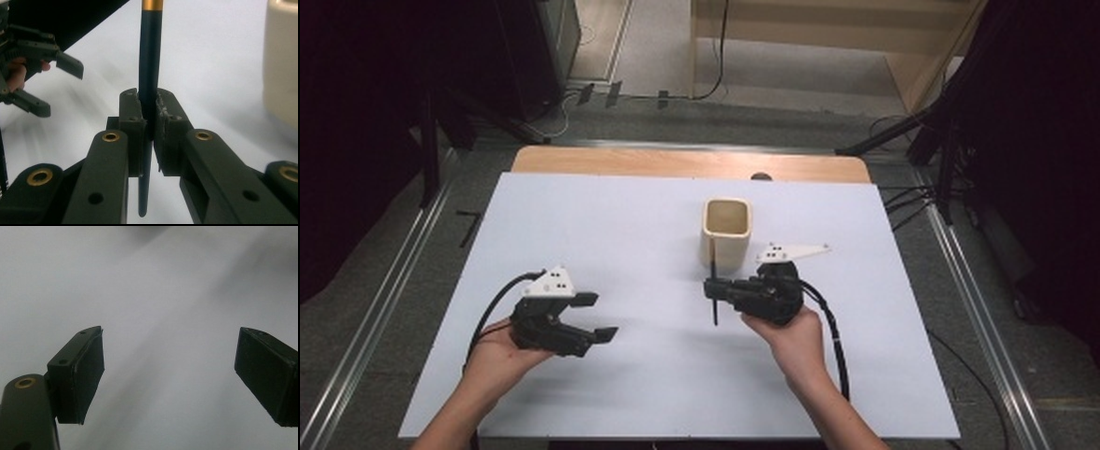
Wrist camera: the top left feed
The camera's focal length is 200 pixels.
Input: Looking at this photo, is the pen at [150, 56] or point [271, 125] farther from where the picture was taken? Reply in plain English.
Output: As for the pen at [150, 56] and point [271, 125], the farther away is point [271, 125].
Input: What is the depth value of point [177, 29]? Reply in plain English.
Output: Point [177, 29] lies at roughly 34.2 centimetres from the camera.
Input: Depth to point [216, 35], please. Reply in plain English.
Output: The range from the camera to point [216, 35] is 29.7 centimetres.
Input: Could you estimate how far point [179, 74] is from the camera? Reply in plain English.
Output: Seen from the camera, point [179, 74] lies at a depth of 27.7 centimetres.
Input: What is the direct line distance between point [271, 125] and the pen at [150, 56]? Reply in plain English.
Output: Taking depth into account, point [271, 125] and the pen at [150, 56] are 15.2 centimetres apart.
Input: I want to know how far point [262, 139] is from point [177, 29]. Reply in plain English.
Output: Between point [262, 139] and point [177, 29], the distance is 23.1 centimetres.
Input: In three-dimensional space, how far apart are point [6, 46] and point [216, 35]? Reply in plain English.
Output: The estimated distance from point [216, 35] to point [6, 46] is 27.3 centimetres.
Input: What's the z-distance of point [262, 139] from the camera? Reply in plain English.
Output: The camera sees point [262, 139] at a depth of 18.6 centimetres.
